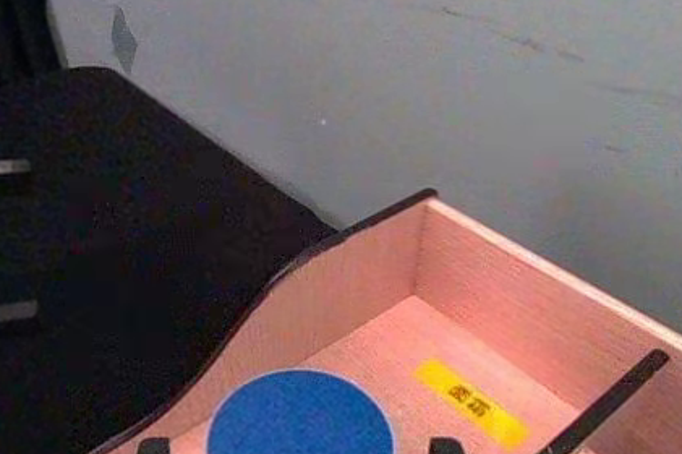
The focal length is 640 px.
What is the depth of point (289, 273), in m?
0.241
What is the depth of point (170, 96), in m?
0.653
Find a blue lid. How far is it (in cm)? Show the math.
Pixel: (297, 438)
Opposite edges: (206, 449), (392, 449)
Apparent span = 392 - 206 = 186 px
True span ≈ 4.9 cm
Depth = focal length × true span / apparent span = 640 × 4.9 / 186 = 16.9 cm
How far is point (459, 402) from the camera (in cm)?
25.5
